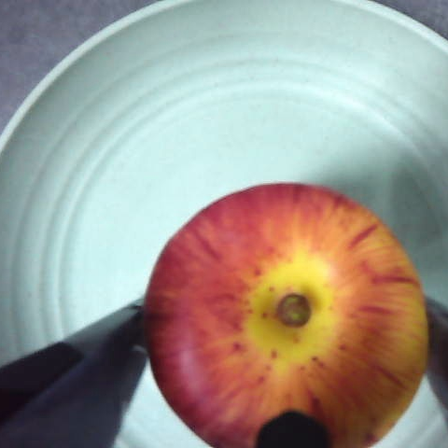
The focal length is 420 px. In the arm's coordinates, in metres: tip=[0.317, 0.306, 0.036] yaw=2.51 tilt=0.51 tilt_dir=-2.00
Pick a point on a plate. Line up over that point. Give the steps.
Plate: pixel (196, 102)
Going straight down, the gripper lands at: (285, 303)
Offset right in the picture ≈ -0.034 m
Offset up in the picture ≈ 0.072 m
Picture right, in the arm's axes = (cos(yaw), sin(yaw)) = (cos(2.51), sin(2.51)) = (-0.807, 0.590)
Picture up, in the arm's axes = (-sin(yaw), cos(yaw)) = (-0.590, -0.807)
Move = offset right × picture right + offset up × picture up = -0.034 × (-0.807, 0.590) + 0.072 × (-0.590, -0.807) = (-0.015, -0.078) m
New position = tip + move = (0.317, 0.306) + (-0.015, -0.078) = (0.302, 0.228) m
Length of the move = √((-0.015)² + (-0.078)²) = 0.079 m
Lined up before the move (within 0.02 m)? 0.079 ≥ 0.02, so no
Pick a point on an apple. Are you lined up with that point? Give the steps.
Apple: pixel (285, 305)
Going straight down, the gripper lands at: (285, 303)
Offset right in the picture ≈ 0.004 m
Offset up in the picture ≈ 0.003 m
Picture right, in the arm's axes = (cos(yaw), sin(yaw)) = (cos(2.51), sin(2.51)) = (-0.807, 0.590)
Picture up, in the arm's axes = (-sin(yaw), cos(yaw)) = (-0.590, -0.807)
Move = offset right × picture right + offset up × picture up = 0.004 × (-0.807, 0.590) + 0.003 × (-0.590, -0.807) = (-0.005, 0.000) m
New position = tip + move = (0.317, 0.306) + (-0.005, 0.000) = (0.312, 0.306) m
Length of the move = √((-0.005)² + 0.000²) = 0.005 m
Lined up (within 0.02 m)? 0.005 < 0.02, so yes
